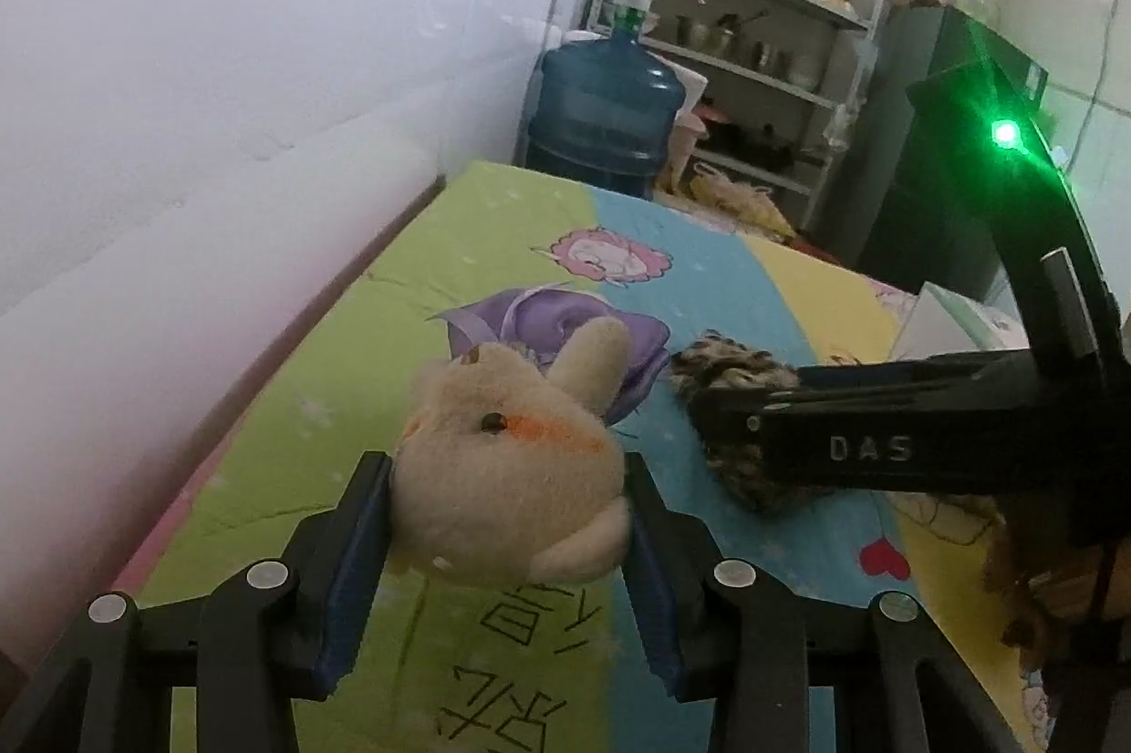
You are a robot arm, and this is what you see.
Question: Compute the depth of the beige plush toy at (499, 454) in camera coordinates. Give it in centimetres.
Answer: 10.0 cm

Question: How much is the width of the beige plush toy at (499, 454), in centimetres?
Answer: 4.4 cm

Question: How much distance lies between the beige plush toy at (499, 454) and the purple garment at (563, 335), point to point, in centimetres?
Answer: 4.5 cm

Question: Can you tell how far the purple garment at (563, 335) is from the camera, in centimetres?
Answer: 13.8 cm

